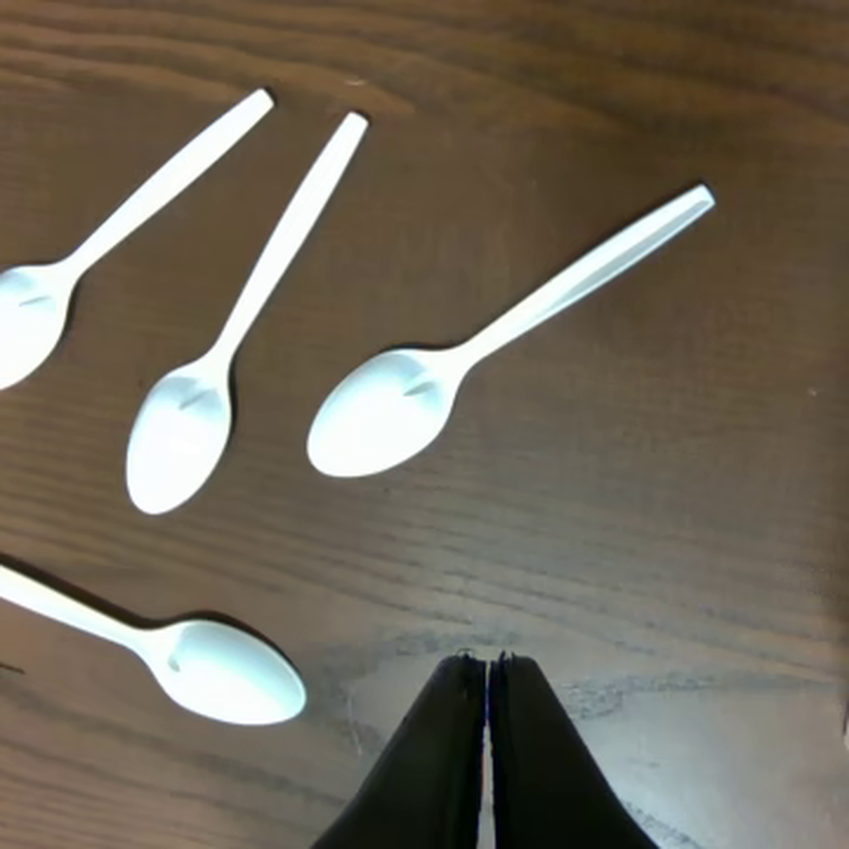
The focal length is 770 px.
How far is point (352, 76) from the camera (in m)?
0.28
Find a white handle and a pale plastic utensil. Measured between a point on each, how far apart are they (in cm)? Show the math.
White handle: at (232, 126), depth ≈ 28.2 cm
Pale plastic utensil: at (180, 432), depth ≈ 28.9 cm
Offset across the image ≈ 11.5 cm
Depth offset = 28.9 - 28.2 = 0.7 cm
Straight-line distance = sqrt(offset across the image^2 + depth offset^2) = sqrt(11.5^2 + 0.7^2) = 11.5 cm
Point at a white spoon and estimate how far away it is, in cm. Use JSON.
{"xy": [222, 673], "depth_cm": 29.1}
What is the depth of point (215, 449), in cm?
28.8
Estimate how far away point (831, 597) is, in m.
0.26
